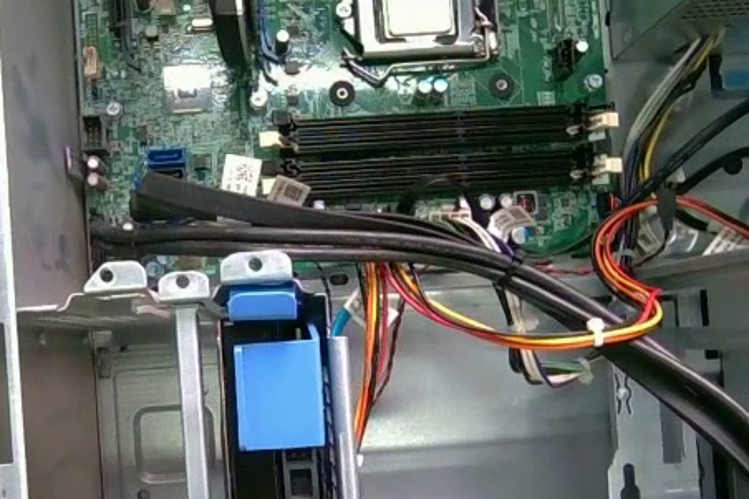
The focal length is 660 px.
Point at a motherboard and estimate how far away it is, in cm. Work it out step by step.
Location: (314, 68)
Edges: (80, 91), (604, 91)
Apparent span = 604 - 80 = 524 px
True span: about 24.6 cm
Depth = focal length * true span / apparent span = 660 * 24.6 / 524 = 31.0 cm
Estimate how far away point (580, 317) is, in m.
0.230
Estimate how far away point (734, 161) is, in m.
0.317
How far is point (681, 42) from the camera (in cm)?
30.0
